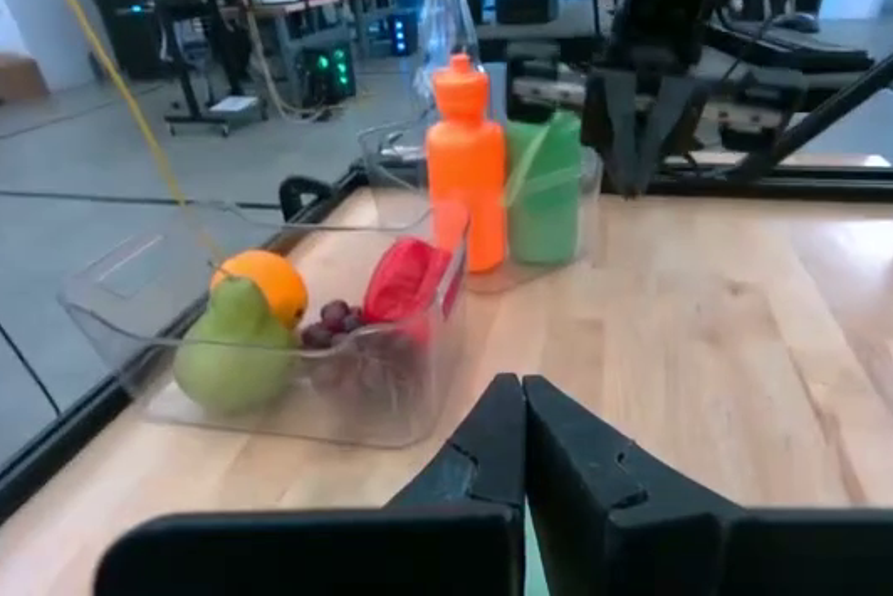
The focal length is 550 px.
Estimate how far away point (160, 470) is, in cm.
35.0
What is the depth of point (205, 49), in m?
4.252
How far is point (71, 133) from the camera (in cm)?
441.0
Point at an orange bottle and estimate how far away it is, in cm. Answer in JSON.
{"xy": [465, 160], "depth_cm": 47.1}
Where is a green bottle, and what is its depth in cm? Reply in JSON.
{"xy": [549, 183], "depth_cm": 48.7}
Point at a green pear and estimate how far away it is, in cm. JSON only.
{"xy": [232, 355], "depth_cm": 32.6}
